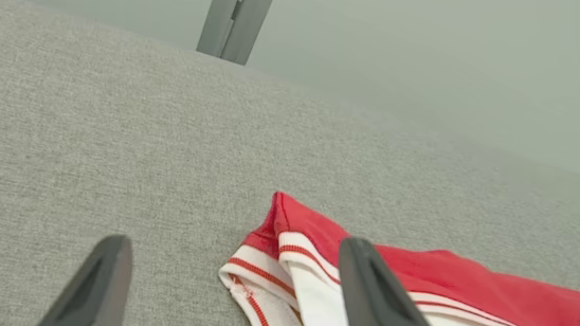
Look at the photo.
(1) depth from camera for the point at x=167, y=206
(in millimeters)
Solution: 236 mm
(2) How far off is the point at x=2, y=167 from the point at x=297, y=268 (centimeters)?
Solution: 13.3 cm
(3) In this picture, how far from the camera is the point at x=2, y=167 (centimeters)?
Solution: 21.0 cm
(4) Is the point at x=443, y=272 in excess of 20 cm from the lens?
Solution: yes
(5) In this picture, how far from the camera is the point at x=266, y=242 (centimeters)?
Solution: 22.7 cm
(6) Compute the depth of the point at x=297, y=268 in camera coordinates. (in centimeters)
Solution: 20.3 cm
